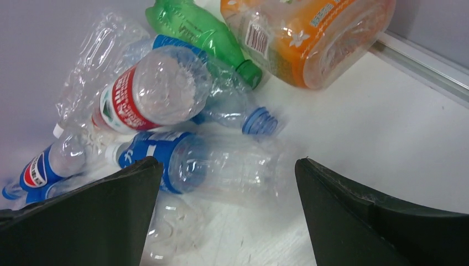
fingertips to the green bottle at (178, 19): 190 mm
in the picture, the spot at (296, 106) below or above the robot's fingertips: above
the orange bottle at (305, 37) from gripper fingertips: 117 mm
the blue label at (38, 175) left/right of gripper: left
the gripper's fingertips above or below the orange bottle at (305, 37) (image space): below
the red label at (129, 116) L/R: left
